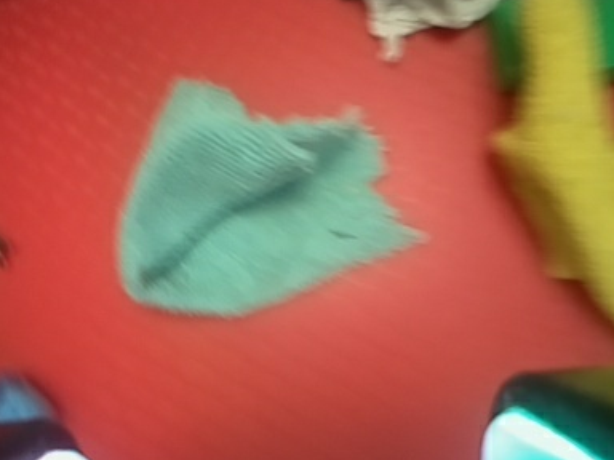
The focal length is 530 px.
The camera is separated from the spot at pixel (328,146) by 16.9 cm.
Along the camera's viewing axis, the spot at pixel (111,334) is 18.0 cm out.
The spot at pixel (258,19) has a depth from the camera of 19.4 cm.
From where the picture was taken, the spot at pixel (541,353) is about 17.4 cm away.
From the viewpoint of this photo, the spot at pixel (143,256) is 16.6 cm away.
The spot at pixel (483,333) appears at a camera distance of 17.6 cm.
